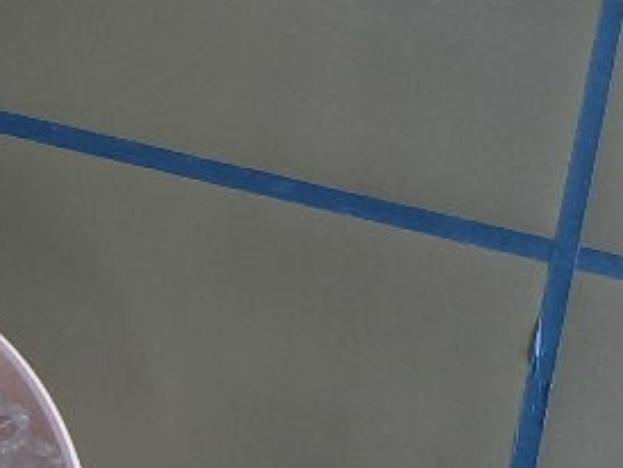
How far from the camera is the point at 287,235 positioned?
438 mm

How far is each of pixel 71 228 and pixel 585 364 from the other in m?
0.218

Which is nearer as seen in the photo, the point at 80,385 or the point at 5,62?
the point at 80,385

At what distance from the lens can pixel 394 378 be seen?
0.424 meters

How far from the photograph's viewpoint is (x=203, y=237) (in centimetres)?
43.9

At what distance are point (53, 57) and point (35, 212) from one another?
6.9cm

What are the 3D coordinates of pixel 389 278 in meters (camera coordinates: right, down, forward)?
(0.032, 0.018, 0.432)

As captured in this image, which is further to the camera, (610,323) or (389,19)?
(389,19)

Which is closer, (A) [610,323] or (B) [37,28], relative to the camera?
(A) [610,323]

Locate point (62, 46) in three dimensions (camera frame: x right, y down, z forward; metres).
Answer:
(-0.109, -0.082, 0.459)

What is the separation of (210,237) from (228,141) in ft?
0.138

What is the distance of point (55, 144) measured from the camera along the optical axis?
0.449 meters

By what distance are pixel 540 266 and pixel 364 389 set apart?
0.288 ft

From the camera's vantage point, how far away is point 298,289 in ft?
1.420

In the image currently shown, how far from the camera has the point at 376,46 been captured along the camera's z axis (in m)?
0.455

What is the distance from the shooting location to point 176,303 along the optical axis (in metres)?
0.433

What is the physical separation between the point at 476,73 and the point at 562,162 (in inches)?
2.10

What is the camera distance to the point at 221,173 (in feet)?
1.458

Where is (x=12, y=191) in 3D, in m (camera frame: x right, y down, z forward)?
(-0.126, -0.018, 0.445)

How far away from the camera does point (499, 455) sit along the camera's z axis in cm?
41.6

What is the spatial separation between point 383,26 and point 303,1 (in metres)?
0.037
